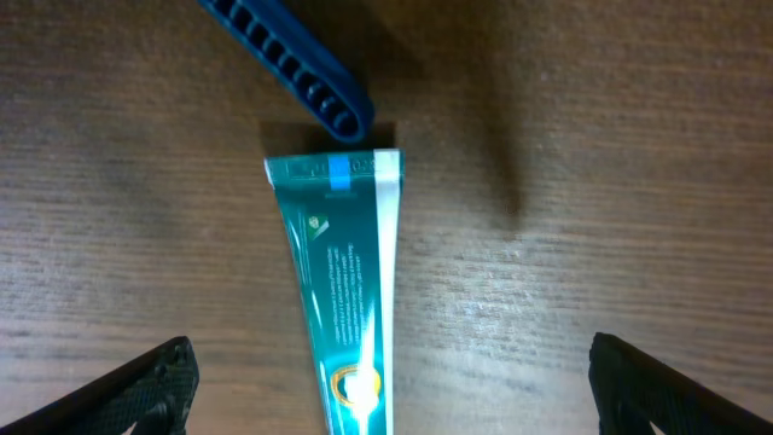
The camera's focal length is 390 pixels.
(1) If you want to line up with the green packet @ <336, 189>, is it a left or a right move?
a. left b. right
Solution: a
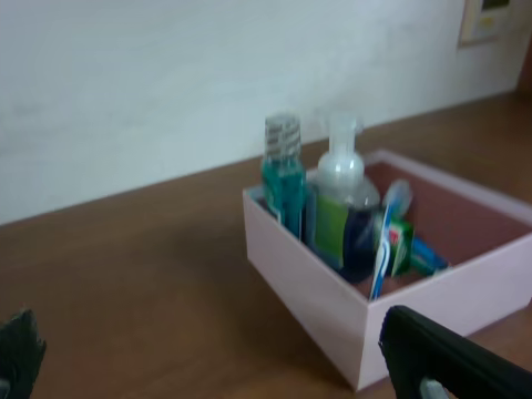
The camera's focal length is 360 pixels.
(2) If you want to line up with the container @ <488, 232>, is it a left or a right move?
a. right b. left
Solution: a
